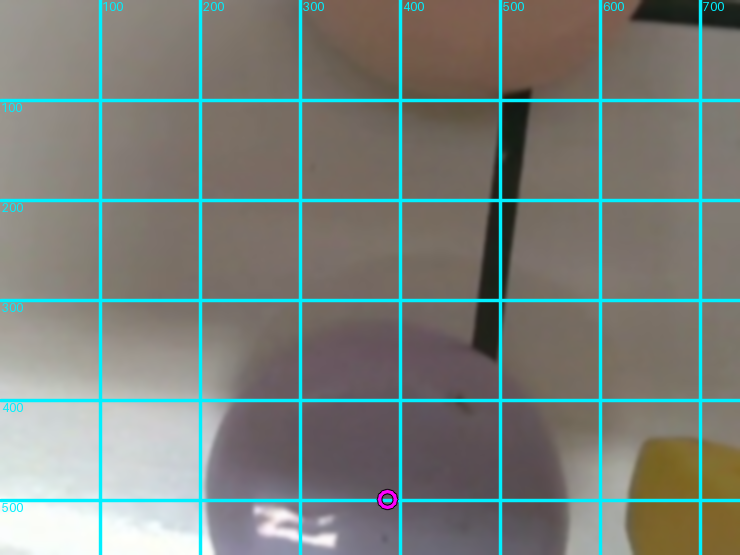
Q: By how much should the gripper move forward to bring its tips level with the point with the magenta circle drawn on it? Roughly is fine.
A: 0.01m
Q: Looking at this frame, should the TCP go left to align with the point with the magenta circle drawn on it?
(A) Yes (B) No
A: B
